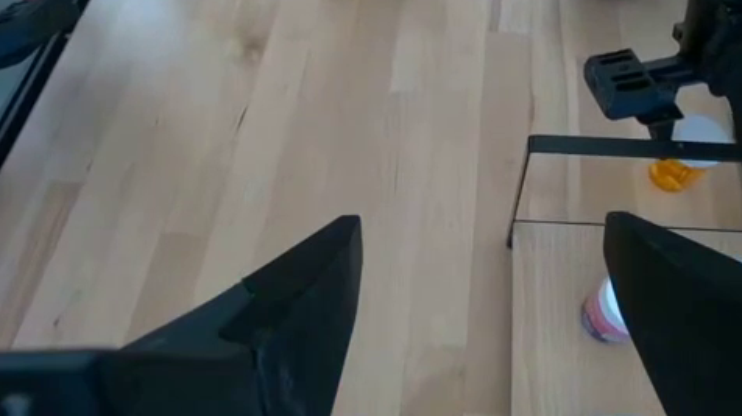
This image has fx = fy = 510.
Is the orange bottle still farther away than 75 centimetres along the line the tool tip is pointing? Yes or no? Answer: No.
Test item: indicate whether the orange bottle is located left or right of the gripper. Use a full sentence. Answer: The orange bottle lies to the gripper's right.
